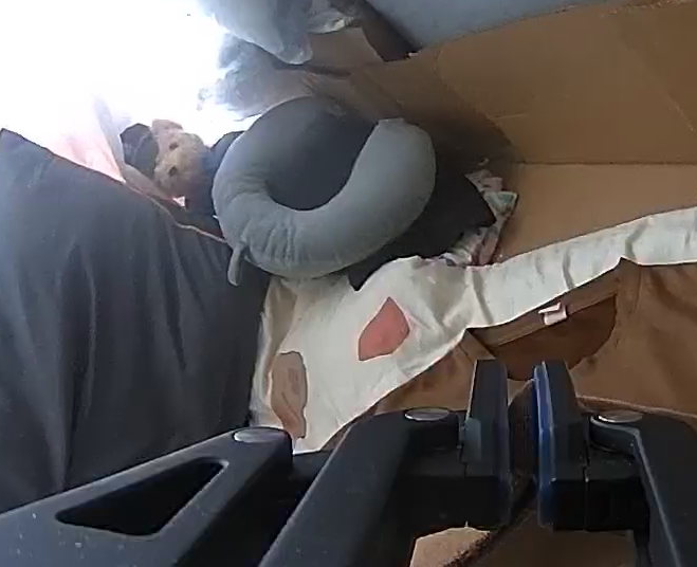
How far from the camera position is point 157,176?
108.5cm

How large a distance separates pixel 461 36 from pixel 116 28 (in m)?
0.502

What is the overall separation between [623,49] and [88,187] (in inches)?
28.03

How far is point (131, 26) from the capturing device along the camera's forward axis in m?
1.022

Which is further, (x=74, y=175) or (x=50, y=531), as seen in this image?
(x=74, y=175)

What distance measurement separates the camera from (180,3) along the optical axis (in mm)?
927

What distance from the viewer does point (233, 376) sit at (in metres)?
1.059

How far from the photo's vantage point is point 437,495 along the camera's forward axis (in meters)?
0.095

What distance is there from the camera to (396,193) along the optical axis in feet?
3.115

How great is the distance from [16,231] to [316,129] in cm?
44.0

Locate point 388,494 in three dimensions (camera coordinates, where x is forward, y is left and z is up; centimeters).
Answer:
(8.1, -0.4, -2.2)

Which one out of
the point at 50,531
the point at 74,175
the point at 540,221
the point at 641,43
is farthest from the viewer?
the point at 74,175

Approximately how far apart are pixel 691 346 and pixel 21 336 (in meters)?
0.819

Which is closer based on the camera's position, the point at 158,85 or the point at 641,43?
the point at 641,43

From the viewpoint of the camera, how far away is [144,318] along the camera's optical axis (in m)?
1.027

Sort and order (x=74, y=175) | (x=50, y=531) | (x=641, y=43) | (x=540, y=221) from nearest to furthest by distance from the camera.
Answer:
(x=50, y=531), (x=641, y=43), (x=540, y=221), (x=74, y=175)

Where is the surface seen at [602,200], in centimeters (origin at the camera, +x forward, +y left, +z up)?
(85.3, -28.5, 9.3)

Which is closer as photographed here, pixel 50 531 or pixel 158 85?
pixel 50 531

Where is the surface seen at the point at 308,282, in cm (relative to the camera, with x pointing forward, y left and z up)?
(107.9, 5.5, 0.0)

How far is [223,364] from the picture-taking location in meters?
1.051

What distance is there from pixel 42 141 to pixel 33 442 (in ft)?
1.334

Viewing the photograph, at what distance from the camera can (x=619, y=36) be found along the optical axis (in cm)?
65.6

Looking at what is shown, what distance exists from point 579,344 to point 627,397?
0.301 feet
